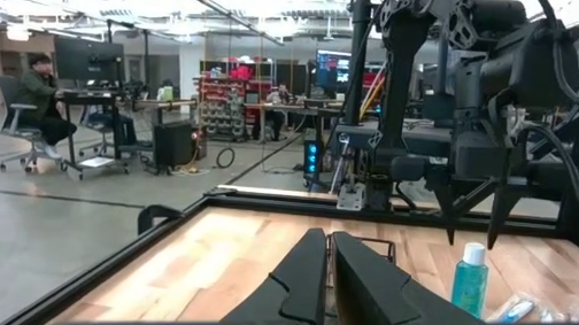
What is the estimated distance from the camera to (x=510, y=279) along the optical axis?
0.482 m

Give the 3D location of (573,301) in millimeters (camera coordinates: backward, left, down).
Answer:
(-440, -349, 170)

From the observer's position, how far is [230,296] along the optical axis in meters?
0.431

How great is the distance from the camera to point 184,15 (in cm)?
422.9

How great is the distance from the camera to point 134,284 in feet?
1.418

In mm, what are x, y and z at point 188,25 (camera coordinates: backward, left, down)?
(-4262, 1125, -1528)

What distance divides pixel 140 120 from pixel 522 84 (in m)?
3.974

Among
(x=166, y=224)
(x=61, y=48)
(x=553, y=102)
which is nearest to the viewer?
(x=553, y=102)

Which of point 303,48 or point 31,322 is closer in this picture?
point 31,322

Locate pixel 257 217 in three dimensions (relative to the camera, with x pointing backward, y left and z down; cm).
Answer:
(-67.0, 5.7, 10.0)

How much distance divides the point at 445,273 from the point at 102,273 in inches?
17.51

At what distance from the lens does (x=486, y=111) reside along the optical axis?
1.240 feet

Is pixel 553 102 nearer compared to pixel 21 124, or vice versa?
pixel 553 102

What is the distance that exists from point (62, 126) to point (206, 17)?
6.244 ft

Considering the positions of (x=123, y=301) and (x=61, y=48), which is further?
(x=61, y=48)

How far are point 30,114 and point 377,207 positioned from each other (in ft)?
11.625

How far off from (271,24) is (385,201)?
390.9 centimetres

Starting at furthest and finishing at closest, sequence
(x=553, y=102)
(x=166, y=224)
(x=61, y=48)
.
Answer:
(x=61, y=48) → (x=166, y=224) → (x=553, y=102)

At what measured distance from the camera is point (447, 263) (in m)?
0.540

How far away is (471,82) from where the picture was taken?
39.1cm

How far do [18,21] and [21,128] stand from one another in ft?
5.670

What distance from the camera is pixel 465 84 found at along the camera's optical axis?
1.306 feet

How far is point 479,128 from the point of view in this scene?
383mm
